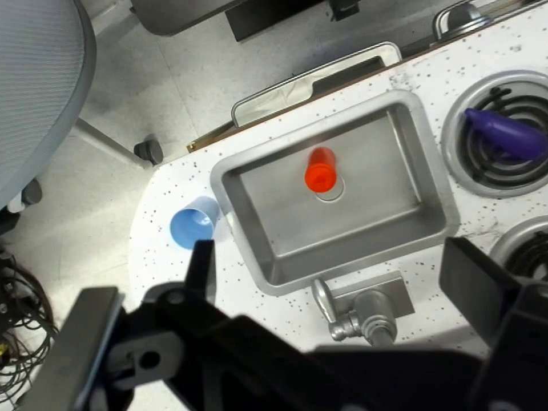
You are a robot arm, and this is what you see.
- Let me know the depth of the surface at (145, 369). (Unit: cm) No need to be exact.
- 10 cm
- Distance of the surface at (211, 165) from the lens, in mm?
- 498 mm
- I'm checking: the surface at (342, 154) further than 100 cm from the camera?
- no
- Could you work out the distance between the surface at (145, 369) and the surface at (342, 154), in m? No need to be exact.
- 0.47 m
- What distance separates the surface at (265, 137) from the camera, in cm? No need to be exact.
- 48 cm
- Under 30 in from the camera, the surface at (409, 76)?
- yes
